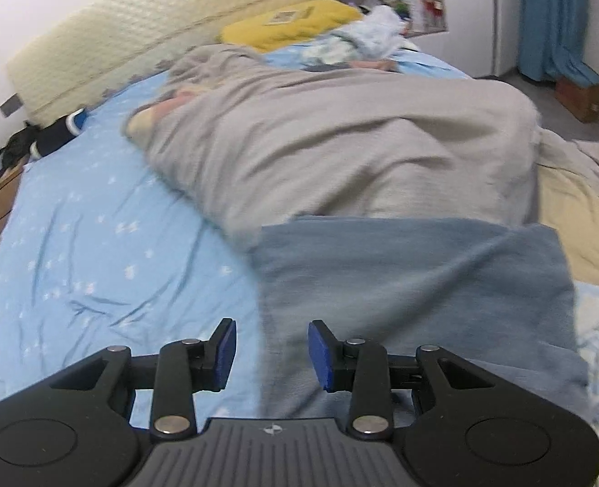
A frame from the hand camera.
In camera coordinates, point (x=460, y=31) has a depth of 1.275 m.
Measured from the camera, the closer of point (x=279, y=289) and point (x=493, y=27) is point (x=279, y=289).
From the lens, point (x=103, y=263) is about 0.649 m away.
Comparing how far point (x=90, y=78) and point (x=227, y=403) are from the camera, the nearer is point (x=227, y=403).
